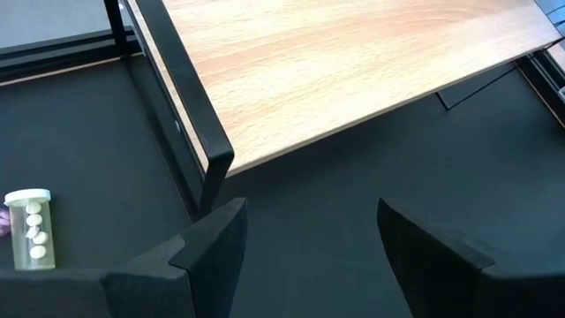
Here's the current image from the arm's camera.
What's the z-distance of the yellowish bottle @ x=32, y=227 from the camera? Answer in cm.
roughly 21.7 centimeters
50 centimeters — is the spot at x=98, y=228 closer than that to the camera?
yes
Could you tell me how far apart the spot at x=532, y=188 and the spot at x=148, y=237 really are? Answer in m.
roughly 0.521 meters
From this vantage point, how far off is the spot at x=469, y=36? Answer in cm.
roughly 24.8 centimeters
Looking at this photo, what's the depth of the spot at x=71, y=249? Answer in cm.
roughly 23.2 centimeters
